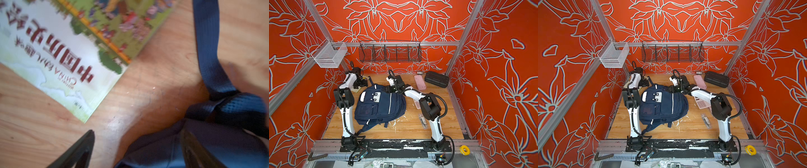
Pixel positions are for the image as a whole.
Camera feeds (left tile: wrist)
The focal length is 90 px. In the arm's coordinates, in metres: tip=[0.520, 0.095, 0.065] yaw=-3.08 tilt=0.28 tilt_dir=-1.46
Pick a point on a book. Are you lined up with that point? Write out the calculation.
Book: at (58, 50)
Going straight down, the gripper lands at: (135, 111)
Gap right in the picture: about -0.097 m
Gap up in the picture: about 0.080 m
Picture right, in the arm's axes = (cos(yaw), sin(yaw)) = (cos(-3.08), sin(-3.08)) = (-0.998, -0.062)
Picture up, in the arm's axes = (-sin(yaw), cos(yaw)) = (0.062, -0.998)
Move = gap right * picture right + gap up * picture up = -0.097 * (-0.998, -0.062) + 0.080 * (0.062, -0.998) = (0.102, -0.074) m
Goal = tip + move = (0.520, 0.095) + (0.102, -0.074) = (0.622, 0.021) m
Distance to move = sqrt(0.102^2 + (-0.074)^2) = 0.126 m
Lined up (within 0.02 m)? 0.126 >= 0.02, so no
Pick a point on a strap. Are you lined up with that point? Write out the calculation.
Strap: at (206, 43)
Going straight down, the gripper lands at: (135, 111)
Gap right in the picture: about 0.089 m
Gap up in the picture: about 0.088 m
Picture right, in the arm's axes = (cos(yaw), sin(yaw)) = (cos(-3.08), sin(-3.08)) = (-0.998, -0.062)
Picture up, in the arm's axes = (-sin(yaw), cos(yaw)) = (0.062, -0.998)
Move = gap right * picture right + gap up * picture up = 0.089 * (-0.998, -0.062) + 0.088 * (0.062, -0.998) = (-0.083, -0.093) m
Goal = tip + move = (0.520, 0.095) + (-0.083, -0.093) = (0.437, 0.002) m
Distance to move = sqrt((-0.083)^2 + (-0.093)^2) = 0.125 m
Lined up (within 0.02 m)? 0.125 >= 0.02, so no
